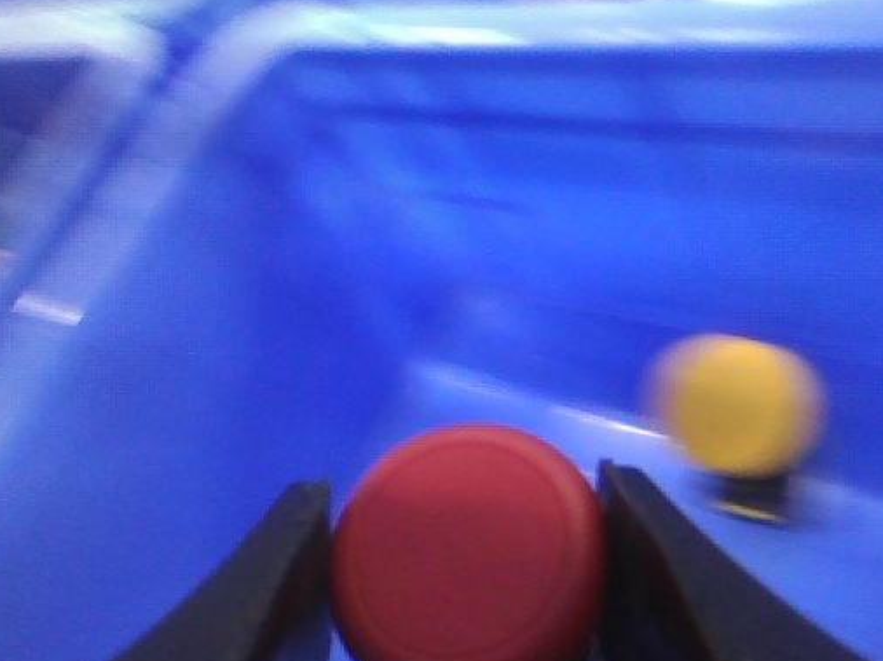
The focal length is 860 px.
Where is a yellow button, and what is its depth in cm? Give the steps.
Position in the image: (739, 402)
Edge pixels: (725, 473), (747, 339)
Span in pixels = sqrt((747 - 725)^2 + (473 - 339)^2) = 136 px
True span ≈ 3.7 cm
Distance from the camera = focal length * true span / span in pixels = 860 * 3.7 / 136 = 23.4 cm
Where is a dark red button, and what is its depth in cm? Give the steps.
Position in the image: (472, 534)
Edge pixels: (332, 570), (604, 570)
Span in pixels = 604 - 332 = 272 px
True span ≈ 3.2 cm
Distance from the camera = focal length * true span / span in pixels = 860 * 3.2 / 272 = 10.1 cm
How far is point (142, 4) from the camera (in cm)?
31.7
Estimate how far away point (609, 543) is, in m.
0.103
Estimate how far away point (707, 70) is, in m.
0.193
